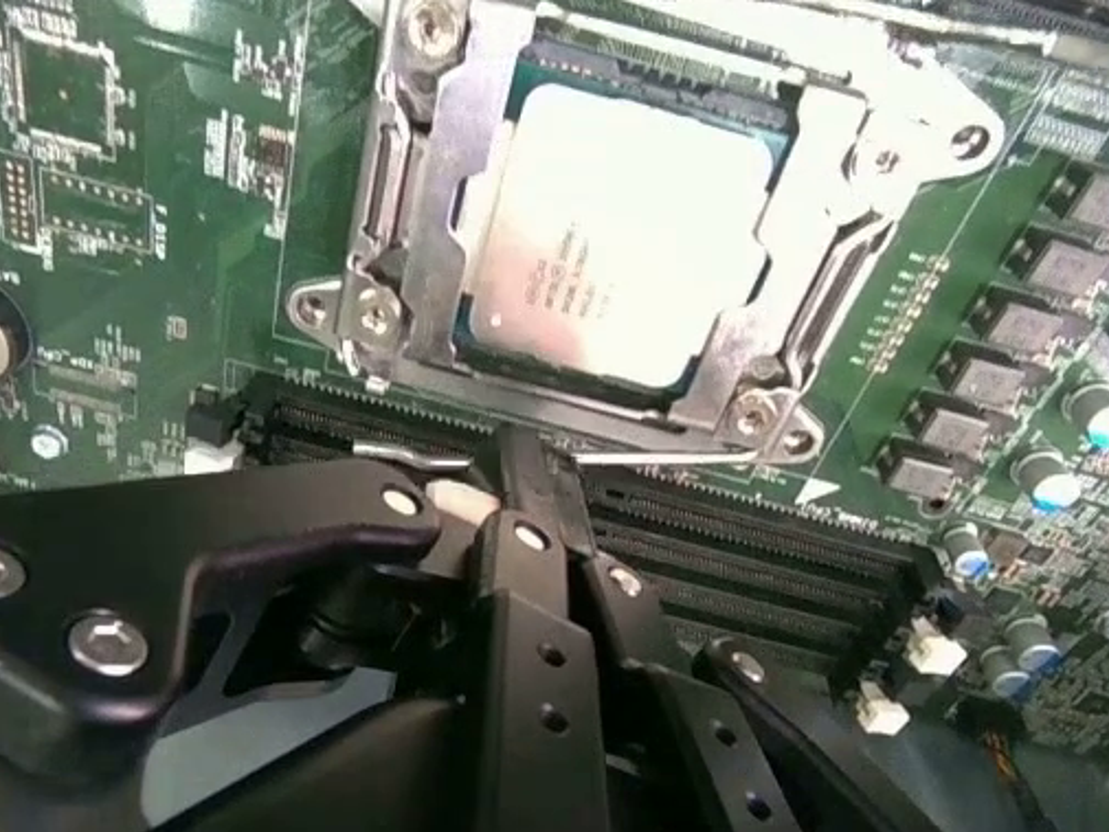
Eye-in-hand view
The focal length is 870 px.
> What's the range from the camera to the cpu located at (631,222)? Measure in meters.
0.136 meters
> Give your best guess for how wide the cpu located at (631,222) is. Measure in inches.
1.8 inches
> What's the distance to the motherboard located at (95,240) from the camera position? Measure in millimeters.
157 millimeters
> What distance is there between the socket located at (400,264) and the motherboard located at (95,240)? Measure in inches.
2.3 inches
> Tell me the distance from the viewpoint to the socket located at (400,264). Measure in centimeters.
14.9 centimeters
